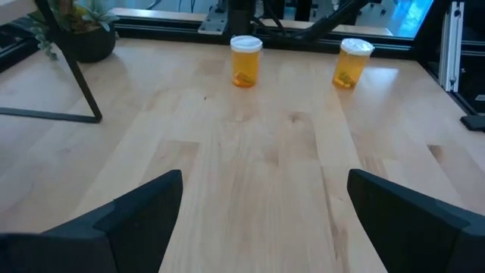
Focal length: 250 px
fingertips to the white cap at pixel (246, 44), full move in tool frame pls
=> left: 8mm, up: 63mm, forward: 278mm
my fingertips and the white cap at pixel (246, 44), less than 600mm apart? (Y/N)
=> Y
